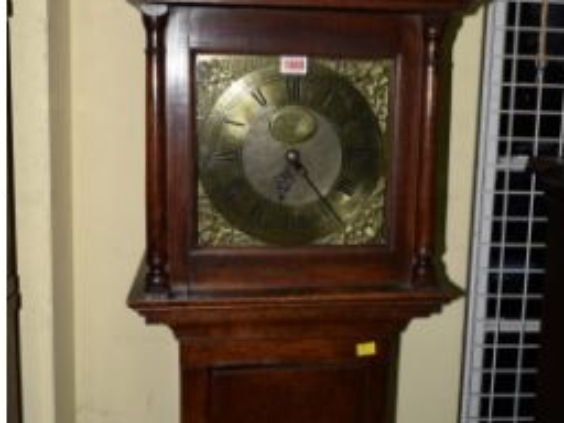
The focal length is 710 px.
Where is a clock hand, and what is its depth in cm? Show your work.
Location: (307, 177)
Edge pixels: (287, 150), (342, 225)
Size in pixels = sqrt((342 - 287)^2 + (225 - 150)^2) = 93 px
True size: about 12.4 cm
Depth = focal length * true size / size in pixels = 710 * 12.4 / 93 = 94.7 cm
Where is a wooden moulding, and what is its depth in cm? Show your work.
Location: (287, 309)
Edge pixels: (128, 305), (459, 291)
Size in pixels = sqrt((459 - 128)^2 + (305 - 291)^2) = 331 px
True size: about 44.5 cm
Depth = focal length * true size / size in pixels = 710 * 44.5 / 331 = 95.5 cm
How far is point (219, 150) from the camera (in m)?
0.939
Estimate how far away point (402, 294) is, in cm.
95.8
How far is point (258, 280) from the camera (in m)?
0.958
